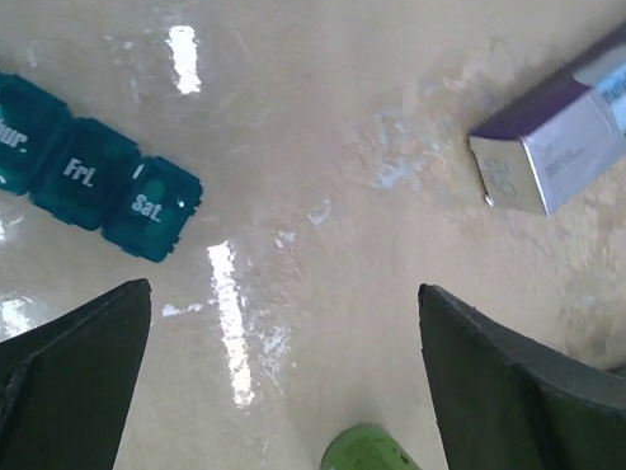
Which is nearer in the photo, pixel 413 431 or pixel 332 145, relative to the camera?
pixel 332 145

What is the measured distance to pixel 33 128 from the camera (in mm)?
184

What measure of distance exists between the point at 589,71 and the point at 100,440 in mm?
289

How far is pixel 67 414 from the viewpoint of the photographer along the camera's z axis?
0.324 feet

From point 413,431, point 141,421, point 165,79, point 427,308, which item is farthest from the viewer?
point 413,431

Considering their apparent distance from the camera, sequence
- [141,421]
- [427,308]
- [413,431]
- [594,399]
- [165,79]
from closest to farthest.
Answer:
1. [594,399]
2. [427,308]
3. [165,79]
4. [141,421]
5. [413,431]

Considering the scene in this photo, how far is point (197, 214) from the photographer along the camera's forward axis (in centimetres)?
23.2

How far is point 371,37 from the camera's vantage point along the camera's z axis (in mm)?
245

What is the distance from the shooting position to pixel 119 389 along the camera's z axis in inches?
4.95

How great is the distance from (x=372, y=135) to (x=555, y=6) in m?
0.14

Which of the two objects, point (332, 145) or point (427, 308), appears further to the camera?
point (332, 145)

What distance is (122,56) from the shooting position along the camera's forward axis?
20.6 centimetres

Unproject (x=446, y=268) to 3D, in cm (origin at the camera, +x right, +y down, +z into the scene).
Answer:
(7.8, 2.0, 29.3)

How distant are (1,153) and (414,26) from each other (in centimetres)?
19.9

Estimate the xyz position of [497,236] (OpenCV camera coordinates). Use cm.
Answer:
(11.2, 0.1, 30.2)

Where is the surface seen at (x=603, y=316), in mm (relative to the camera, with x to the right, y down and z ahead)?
(208, 58, 354)

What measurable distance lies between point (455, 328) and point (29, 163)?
16.5 centimetres

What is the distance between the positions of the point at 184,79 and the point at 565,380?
19.2 centimetres

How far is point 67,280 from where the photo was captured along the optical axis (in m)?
0.22

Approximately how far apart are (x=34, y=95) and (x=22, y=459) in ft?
0.48

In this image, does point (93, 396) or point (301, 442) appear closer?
point (93, 396)

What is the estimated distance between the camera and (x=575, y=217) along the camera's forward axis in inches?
12.74

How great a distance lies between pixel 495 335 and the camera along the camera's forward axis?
10.6 cm
